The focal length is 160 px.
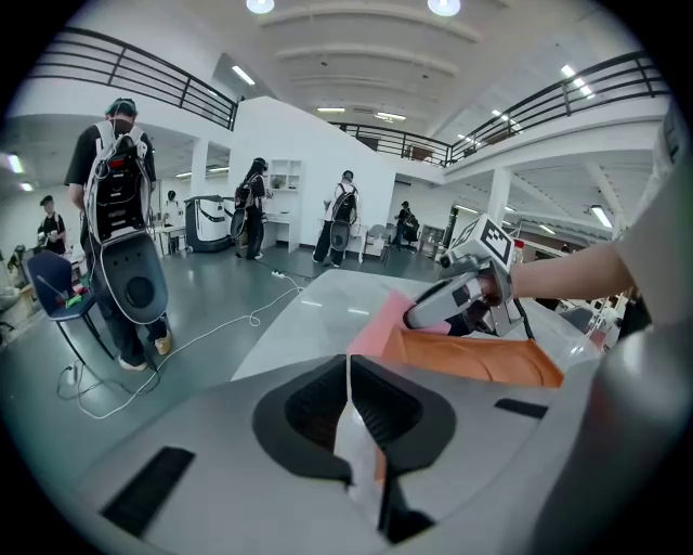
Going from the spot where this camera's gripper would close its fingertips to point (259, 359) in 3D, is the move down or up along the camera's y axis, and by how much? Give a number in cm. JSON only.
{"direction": "down", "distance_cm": 5.9}

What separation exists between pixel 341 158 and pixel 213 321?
134.54 inches

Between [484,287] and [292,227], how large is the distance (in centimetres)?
337.9

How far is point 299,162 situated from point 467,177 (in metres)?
3.775

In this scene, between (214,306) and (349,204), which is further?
(349,204)

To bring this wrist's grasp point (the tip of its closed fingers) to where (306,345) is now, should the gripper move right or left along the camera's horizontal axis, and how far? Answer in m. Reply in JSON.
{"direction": "left", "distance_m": 0.068}

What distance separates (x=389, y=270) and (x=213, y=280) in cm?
280.7

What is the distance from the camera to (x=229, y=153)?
3161mm

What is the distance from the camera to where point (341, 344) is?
25.2 cm

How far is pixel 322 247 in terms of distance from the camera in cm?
279.2

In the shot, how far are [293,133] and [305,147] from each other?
428 millimetres

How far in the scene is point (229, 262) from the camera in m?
2.270

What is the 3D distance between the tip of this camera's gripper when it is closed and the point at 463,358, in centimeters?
13.7

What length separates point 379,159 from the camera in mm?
2893

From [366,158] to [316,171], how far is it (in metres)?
1.045

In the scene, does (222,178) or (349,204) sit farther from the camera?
(222,178)

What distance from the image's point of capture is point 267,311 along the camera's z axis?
4.605 feet

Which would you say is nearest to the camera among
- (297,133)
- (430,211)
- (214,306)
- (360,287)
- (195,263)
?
(360,287)

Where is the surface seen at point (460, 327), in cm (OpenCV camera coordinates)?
(15.4, 6.8, 18.9)

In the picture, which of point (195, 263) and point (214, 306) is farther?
point (195, 263)

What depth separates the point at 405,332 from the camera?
0.180m

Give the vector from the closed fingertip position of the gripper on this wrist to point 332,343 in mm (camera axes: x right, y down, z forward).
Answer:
(-29, 53, 142)

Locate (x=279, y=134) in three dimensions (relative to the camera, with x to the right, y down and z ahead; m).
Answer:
(-1.377, -2.973, 2.652)

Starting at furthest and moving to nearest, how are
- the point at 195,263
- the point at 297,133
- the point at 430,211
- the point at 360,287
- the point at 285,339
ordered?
the point at 430,211 → the point at 297,133 → the point at 195,263 → the point at 360,287 → the point at 285,339

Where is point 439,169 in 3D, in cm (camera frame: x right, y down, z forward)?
(271.4, -313.3, 390.0)

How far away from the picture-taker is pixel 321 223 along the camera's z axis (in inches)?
134.02

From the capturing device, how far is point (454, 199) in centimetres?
483.0
